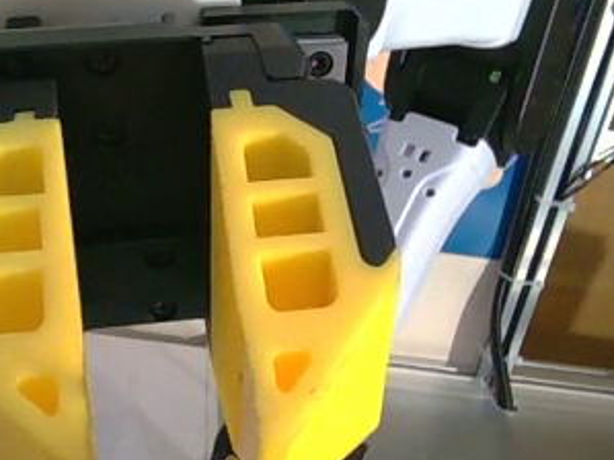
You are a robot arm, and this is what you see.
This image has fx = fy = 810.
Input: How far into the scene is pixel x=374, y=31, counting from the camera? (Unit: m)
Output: About 0.297 m
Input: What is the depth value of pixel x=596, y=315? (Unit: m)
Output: About 1.116 m
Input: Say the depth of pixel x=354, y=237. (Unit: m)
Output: About 0.123 m
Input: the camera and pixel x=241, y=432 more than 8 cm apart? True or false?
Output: True
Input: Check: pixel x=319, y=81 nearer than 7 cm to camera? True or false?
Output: False
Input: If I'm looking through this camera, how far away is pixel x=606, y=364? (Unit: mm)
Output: About 1150 mm
